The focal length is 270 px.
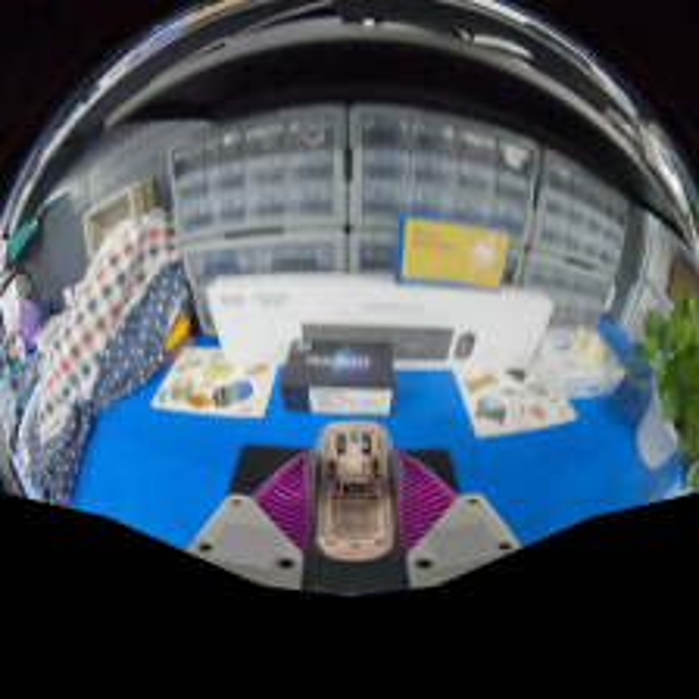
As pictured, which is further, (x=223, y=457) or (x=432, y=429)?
(x=432, y=429)

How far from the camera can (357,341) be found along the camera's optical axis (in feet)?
1.306

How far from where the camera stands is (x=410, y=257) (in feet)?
1.056

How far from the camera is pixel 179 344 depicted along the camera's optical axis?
45.7 centimetres

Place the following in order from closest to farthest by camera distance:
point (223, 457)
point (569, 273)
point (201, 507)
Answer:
point (201, 507) → point (223, 457) → point (569, 273)

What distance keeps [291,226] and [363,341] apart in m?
0.203

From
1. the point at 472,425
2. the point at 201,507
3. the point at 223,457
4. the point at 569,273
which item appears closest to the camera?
the point at 201,507

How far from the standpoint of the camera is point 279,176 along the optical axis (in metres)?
0.321

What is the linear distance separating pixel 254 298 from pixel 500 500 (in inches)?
16.56

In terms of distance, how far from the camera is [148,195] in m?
0.416

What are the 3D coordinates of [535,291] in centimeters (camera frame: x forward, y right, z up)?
(37.9, 31.5, 9.7)

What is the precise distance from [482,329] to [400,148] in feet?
0.945

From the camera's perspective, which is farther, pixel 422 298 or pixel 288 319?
pixel 288 319

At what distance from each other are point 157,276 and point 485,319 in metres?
0.554

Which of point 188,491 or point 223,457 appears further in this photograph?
point 223,457

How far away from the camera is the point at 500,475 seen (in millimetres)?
275

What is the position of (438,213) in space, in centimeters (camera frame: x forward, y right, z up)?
(34.4, 12.7, 19.3)

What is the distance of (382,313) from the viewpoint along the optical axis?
1.230ft

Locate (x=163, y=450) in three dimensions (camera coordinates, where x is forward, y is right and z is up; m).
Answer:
(0.296, -0.261, -0.144)

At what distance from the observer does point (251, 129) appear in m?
0.265

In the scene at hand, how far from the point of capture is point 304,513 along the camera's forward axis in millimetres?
92

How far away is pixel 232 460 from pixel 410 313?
1.010 feet

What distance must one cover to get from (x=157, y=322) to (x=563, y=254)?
0.717 m
